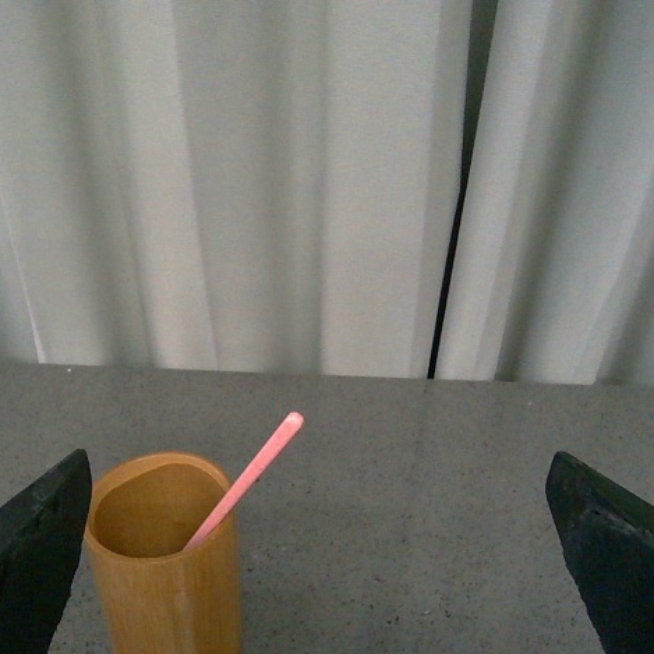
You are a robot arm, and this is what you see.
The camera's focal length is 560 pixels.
Would you say the cup at [170, 600] is left or right of the gripper?
Answer:
Left.
Quick one: in the hand's frame, is the cup at [170, 600] up or down from the tool line, and how far?
Answer:
0.179 m down.
In the direction the gripper is pointing, how far off is the cup at [170, 600]?
Answer:
~0.097 m.
